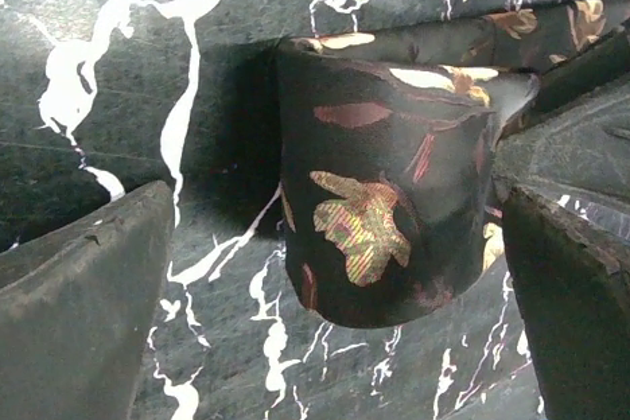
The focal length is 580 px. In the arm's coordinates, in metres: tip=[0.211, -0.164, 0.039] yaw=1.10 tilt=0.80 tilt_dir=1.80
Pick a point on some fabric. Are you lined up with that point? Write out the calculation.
Fabric: pixel (404, 98)
Where the gripper would land, going straight down: (335, 194)
Error right in the picture ≈ 0.006 m
Error up in the picture ≈ 0.030 m
Picture right, in the arm's axes = (cos(yaw), sin(yaw)) = (cos(1.10), sin(1.10)) = (0.454, 0.891)
Picture up, in the arm's axes = (-sin(yaw), cos(yaw)) = (-0.891, 0.454)
Move = error right · picture right + error up · picture up = 0.006 · (0.454, 0.891) + 0.030 · (-0.891, 0.454) = (-0.024, 0.019) m
New position = tip + move = (0.211, -0.164) + (-0.024, 0.019) = (0.187, -0.145) m
Length of the move = √((-0.024)² + 0.019²) = 0.031 m
Lined up (within 0.02 m)? 0.031 ≥ 0.02, so no
